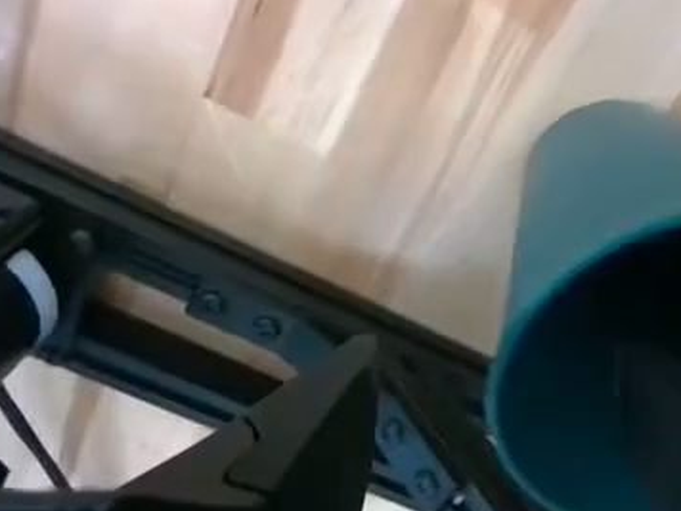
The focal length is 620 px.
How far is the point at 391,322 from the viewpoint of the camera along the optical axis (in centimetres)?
22.9

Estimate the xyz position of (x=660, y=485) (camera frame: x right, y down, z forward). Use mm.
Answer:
(46, 33, 83)

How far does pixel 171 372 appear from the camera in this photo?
0.242 m

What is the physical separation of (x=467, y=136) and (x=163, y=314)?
0.135 m

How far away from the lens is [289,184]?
21.4 centimetres

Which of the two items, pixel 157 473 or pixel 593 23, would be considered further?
pixel 593 23

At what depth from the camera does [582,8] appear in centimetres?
17.0

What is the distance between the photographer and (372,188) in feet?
0.690

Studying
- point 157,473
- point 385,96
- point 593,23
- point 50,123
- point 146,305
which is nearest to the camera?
point 157,473

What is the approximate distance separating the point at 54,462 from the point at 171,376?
10.9 cm

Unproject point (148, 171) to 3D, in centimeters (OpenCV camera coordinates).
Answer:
(-6.3, -2.8, 22.0)

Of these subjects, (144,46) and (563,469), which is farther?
(144,46)

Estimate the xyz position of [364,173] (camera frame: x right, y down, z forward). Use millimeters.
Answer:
(9, -27, 208)

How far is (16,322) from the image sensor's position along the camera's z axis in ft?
0.688

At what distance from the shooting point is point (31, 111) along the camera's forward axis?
0.215 meters

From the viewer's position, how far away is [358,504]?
9.4 cm

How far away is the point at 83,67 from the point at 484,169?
0.423ft

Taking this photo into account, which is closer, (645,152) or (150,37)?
(645,152)

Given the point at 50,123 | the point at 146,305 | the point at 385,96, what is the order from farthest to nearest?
the point at 146,305 → the point at 50,123 → the point at 385,96

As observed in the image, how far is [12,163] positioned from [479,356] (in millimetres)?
172

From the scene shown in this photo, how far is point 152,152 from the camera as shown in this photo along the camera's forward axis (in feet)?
0.708

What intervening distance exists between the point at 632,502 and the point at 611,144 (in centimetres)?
8.1
